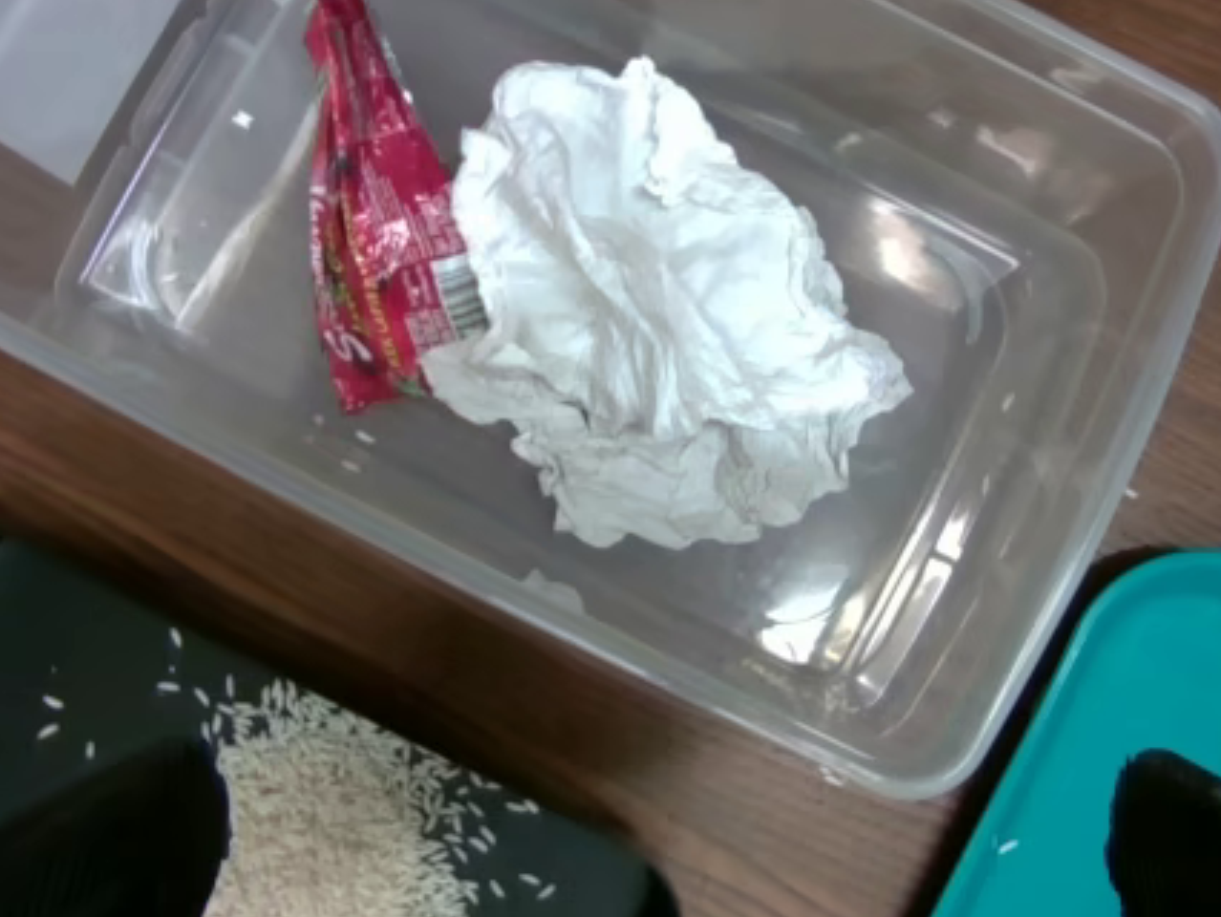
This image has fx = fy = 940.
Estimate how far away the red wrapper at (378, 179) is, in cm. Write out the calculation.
Actual size ≈ 4.3 cm
Edges: (312, 196), (443, 163)
Size in pixels = √((443 − 312)² + (196 − 163)²) = 135 px
Depth = focal length × actual size / size in pixels = 940 × 4.3 / 135 = 29.9 cm
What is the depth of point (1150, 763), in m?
0.090
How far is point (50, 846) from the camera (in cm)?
7.0
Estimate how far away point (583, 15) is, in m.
0.329
